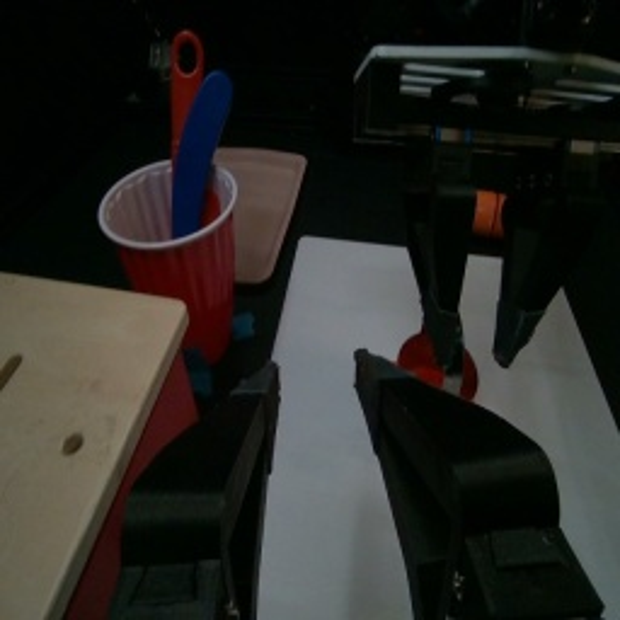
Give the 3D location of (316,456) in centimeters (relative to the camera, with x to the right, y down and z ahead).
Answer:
(0.2, 7.4, 26.5)

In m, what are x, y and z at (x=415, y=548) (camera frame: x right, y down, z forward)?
(0.028, 0.048, 0.102)

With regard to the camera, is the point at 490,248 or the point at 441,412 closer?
the point at 441,412

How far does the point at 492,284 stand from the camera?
363 millimetres

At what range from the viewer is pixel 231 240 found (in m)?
0.284

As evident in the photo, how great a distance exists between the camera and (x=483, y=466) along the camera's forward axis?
0.073 metres

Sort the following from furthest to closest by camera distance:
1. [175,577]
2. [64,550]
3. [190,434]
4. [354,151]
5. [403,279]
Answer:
[354,151]
[403,279]
[64,550]
[190,434]
[175,577]

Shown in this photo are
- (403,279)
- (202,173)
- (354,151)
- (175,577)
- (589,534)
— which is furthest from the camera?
(354,151)

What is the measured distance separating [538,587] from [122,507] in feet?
0.528

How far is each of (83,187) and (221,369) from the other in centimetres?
32.7

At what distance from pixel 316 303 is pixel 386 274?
0.076m

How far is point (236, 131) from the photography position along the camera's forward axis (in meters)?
0.571

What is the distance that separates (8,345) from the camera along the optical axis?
19.2 cm

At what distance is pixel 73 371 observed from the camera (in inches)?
7.15

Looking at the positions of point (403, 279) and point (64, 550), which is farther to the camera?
point (403, 279)

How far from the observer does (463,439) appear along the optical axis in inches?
3.18

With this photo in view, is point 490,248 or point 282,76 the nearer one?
point 490,248

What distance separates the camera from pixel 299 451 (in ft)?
0.880

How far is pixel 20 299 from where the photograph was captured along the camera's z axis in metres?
0.212

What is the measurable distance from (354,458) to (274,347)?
0.102 m

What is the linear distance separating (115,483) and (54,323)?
87 mm

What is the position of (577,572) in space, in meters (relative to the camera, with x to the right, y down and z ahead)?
(0.047, 0.034, 0.066)

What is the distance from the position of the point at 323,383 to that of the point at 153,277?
0.139m
